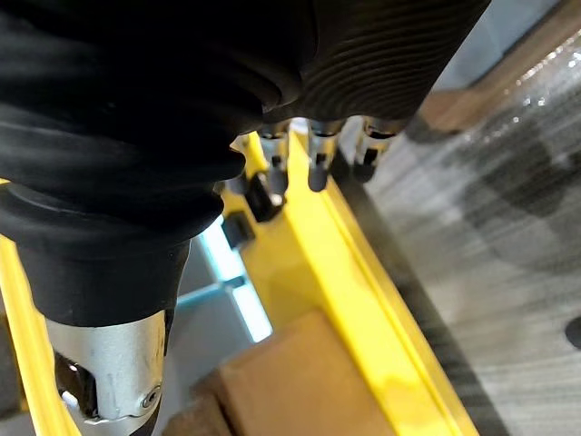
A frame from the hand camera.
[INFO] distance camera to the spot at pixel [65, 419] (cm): 26.8
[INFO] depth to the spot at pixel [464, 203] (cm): 57.2
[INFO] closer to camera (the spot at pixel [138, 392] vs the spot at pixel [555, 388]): spot at pixel [138, 392]
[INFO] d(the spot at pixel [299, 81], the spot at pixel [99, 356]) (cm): 8.0
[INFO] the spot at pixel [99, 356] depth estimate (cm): 6.5
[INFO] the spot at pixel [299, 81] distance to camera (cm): 6.4
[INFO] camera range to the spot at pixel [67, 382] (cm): 6.6
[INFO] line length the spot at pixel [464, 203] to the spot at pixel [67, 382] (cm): 66.9
